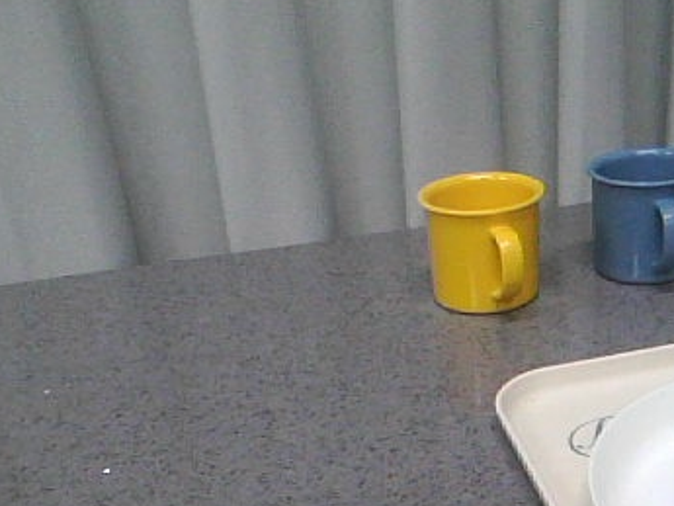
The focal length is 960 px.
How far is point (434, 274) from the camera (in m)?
0.612
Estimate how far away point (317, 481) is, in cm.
44.4
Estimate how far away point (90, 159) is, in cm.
67.0
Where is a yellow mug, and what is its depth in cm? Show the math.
Location: (481, 213)
Opposite edges: (428, 243), (538, 243)
Apparent span = 538 - 428 = 110 px
True span: about 6.8 cm
Depth = focal length * true span / apparent span = 960 * 6.8 / 110 = 59.3 cm
